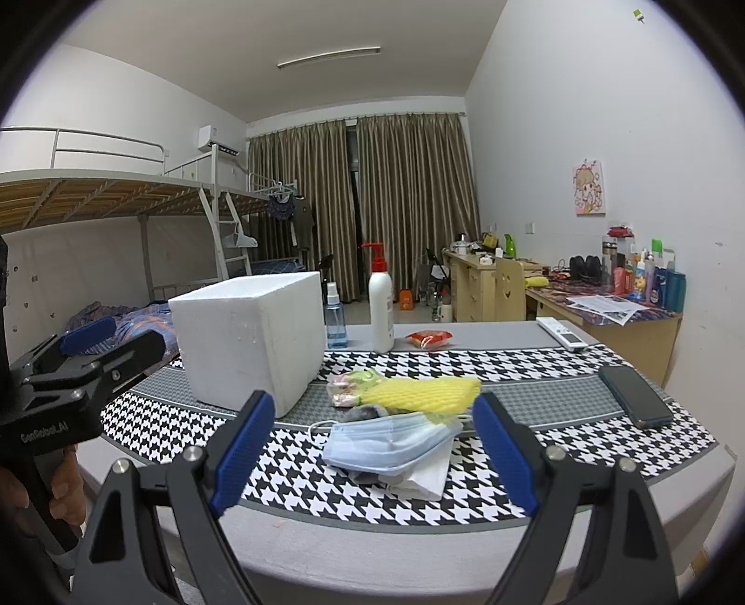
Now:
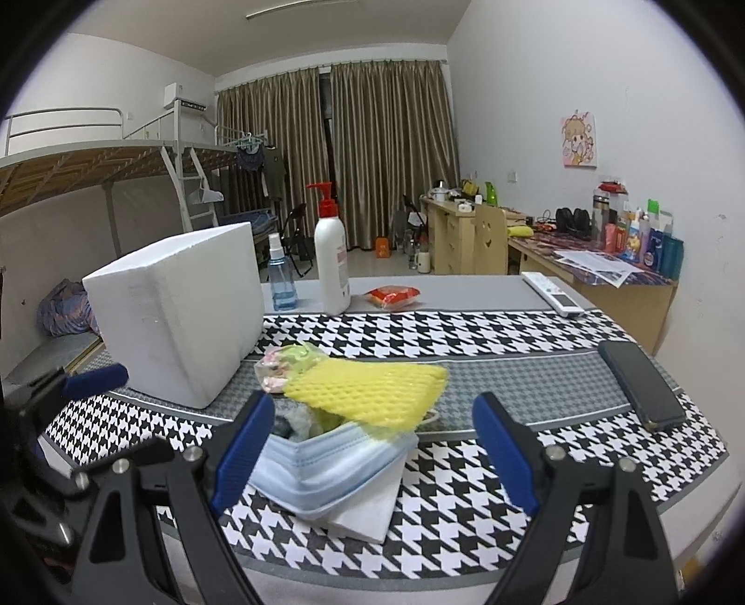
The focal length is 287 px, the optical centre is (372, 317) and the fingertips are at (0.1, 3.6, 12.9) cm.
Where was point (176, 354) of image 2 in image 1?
[268, 370]
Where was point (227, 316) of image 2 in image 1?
[303, 346]
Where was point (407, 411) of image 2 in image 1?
[458, 400]
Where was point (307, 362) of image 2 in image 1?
[372, 382]
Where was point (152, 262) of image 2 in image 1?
[256, 294]
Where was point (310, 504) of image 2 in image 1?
[395, 461]
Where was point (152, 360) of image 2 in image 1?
[240, 375]
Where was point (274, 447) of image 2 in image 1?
[362, 429]
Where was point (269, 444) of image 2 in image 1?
[357, 429]
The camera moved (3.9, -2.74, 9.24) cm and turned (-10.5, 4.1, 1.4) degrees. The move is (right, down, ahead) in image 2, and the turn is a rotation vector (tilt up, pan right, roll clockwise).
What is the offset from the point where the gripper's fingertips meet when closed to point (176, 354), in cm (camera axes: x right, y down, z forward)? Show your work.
Match in image 1: (268, 370)
Lens distortion: too large to triangulate
Depth by eye: about 21.7 cm
Right of the camera: about -18.1 cm
Down from the camera: about 3.4 cm
From the fingertips = (right, down, depth) - fingertips = (-18.1, 3.4, 21.7) - (0.1, 3.6, 12.9) = (-18.2, -0.2, 8.8) cm
Between the fingers? no
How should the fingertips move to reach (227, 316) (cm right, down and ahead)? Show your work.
Match in image 1: (303, 346)
Lens distortion: too large to triangulate
Depth by eye: about 28.8 cm
Right of the camera: about -16.1 cm
Down from the camera: about 0.0 cm
From the fingertips = (right, down, depth) - fingertips = (-16.1, 0.0, 28.8) - (0.1, 3.6, 12.9) = (-16.2, -3.6, 15.9) cm
Between the fingers? no
